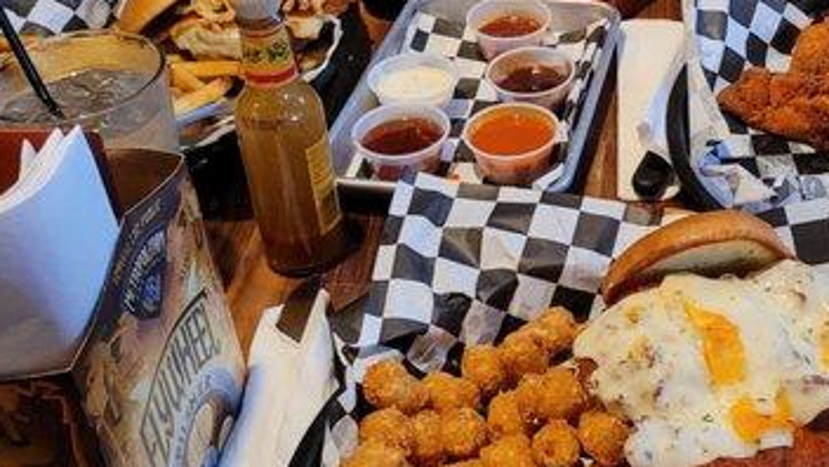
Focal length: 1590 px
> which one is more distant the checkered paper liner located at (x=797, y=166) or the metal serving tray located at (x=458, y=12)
the metal serving tray
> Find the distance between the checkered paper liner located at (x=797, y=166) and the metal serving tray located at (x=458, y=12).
29.6 cm
